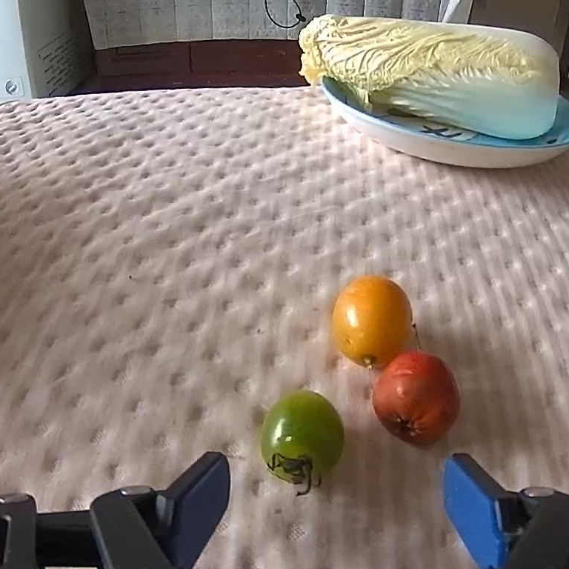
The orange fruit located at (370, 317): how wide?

The orange fruit located at (370, 317): about 0.031 m.

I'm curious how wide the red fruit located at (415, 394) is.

Roughly 0.030 m.

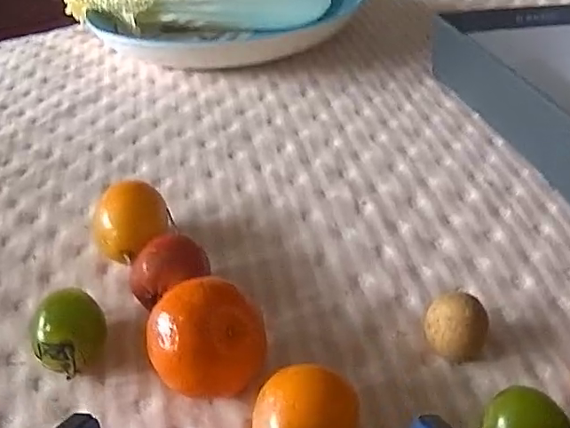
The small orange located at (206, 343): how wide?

The small orange located at (206, 343): about 0.038 m.

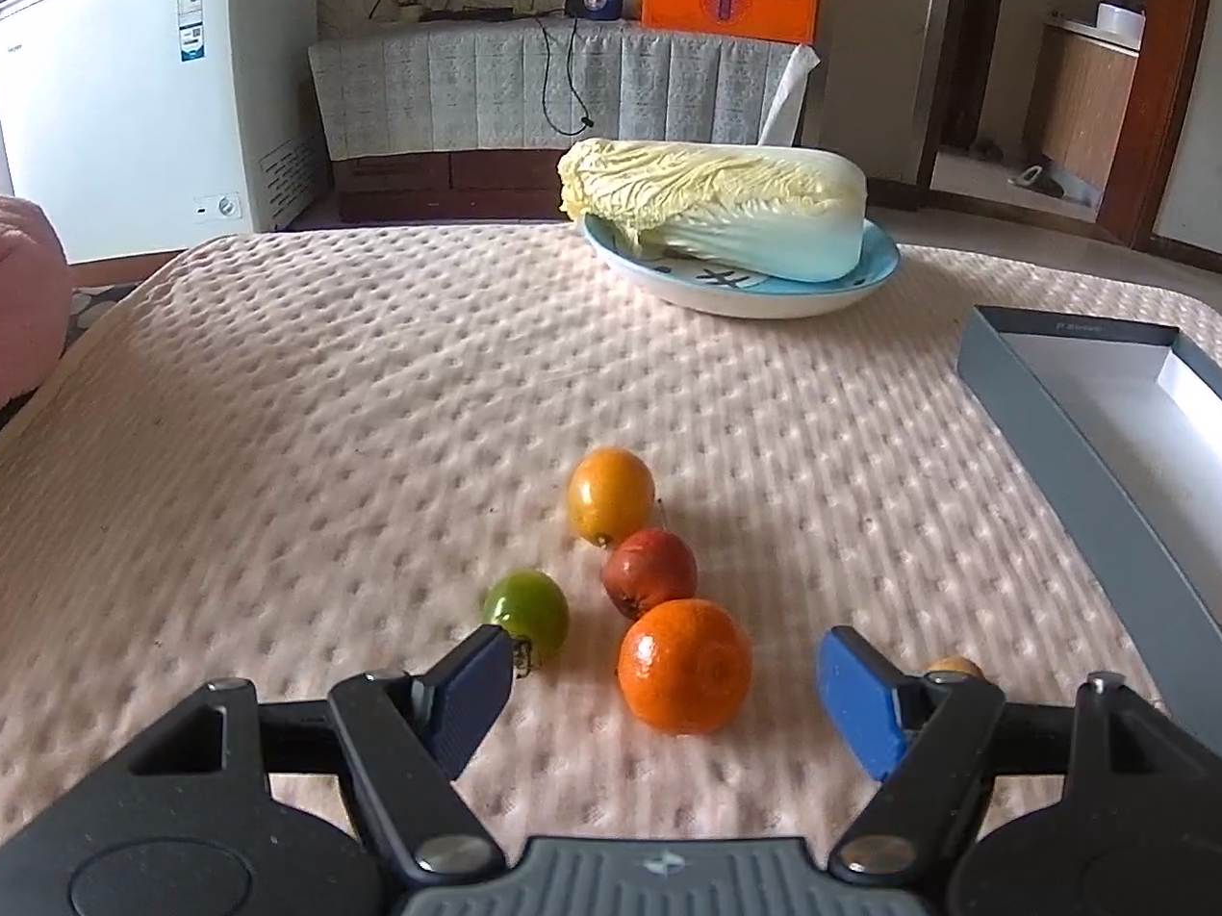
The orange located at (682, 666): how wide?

The orange located at (682, 666): about 0.039 m.

